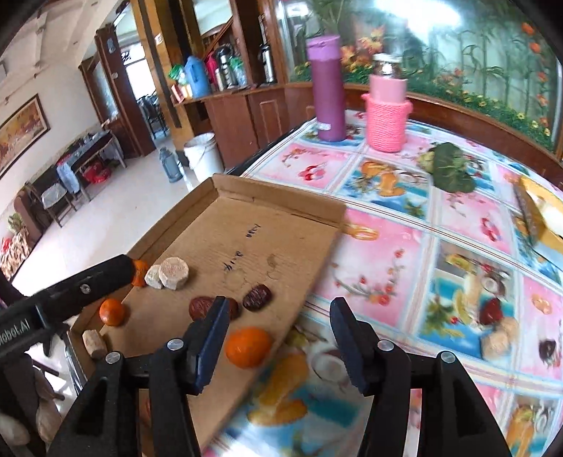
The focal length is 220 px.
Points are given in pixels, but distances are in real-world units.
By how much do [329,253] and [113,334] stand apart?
0.881 feet

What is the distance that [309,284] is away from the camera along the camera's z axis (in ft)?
0.68

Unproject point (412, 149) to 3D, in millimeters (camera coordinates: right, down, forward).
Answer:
(262, -163, 376)

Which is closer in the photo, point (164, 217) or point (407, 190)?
point (164, 217)

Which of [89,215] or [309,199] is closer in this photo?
[309,199]

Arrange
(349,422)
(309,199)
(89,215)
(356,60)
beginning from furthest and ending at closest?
1. (89,215)
2. (356,60)
3. (309,199)
4. (349,422)

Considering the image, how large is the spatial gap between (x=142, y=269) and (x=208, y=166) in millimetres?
1761

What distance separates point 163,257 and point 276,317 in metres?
0.17

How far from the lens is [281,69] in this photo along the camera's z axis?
115.0 cm

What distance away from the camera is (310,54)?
319 millimetres

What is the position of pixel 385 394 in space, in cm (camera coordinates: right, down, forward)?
(3.2, 5.0, 4.8)

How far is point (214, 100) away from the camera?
136.2cm

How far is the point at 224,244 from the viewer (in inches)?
10.18

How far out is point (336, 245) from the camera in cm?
24.0

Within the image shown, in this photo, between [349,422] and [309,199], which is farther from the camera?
[309,199]

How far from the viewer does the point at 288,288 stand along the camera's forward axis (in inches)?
8.10

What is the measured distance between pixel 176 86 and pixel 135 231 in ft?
4.25

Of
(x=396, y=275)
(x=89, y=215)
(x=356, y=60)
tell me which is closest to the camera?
(x=396, y=275)

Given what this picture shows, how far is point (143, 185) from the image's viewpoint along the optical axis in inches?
86.88

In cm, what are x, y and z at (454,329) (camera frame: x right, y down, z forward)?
(16.2, 9.0, 14.5)

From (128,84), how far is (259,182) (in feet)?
12.38

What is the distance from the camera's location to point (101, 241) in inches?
63.63

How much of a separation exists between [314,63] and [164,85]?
6.493 ft
